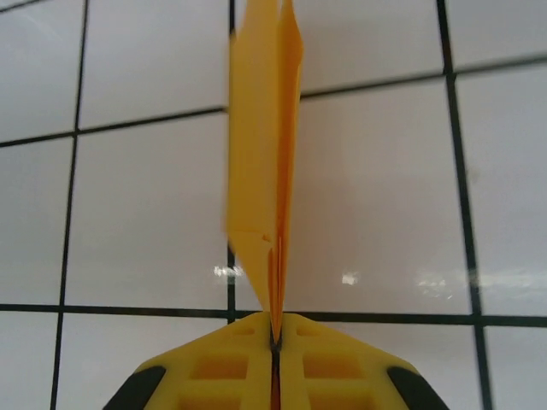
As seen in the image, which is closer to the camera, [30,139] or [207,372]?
[207,372]

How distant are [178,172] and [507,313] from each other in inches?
6.07

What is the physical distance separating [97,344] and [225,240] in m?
0.088

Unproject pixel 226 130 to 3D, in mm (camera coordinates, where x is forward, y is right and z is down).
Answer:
(169, -23, -38)

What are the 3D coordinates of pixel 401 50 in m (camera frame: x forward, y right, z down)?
(0.149, 0.057, -0.069)

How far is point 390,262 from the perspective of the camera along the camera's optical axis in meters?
0.137

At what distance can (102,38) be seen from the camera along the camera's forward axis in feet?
0.669

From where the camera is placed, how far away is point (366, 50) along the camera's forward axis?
0.505ft

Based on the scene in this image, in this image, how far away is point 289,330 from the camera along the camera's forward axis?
78 millimetres

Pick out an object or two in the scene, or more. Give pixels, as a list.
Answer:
- paper plane [265,154]

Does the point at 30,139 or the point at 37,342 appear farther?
the point at 30,139

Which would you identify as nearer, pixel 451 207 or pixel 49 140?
pixel 451 207

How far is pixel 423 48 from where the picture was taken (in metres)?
0.146

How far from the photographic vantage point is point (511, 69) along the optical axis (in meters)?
0.135

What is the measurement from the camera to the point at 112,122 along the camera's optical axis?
0.191 metres

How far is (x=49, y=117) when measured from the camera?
0.678 ft

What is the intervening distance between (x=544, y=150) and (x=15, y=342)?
27.1cm

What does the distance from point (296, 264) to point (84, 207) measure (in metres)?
0.124
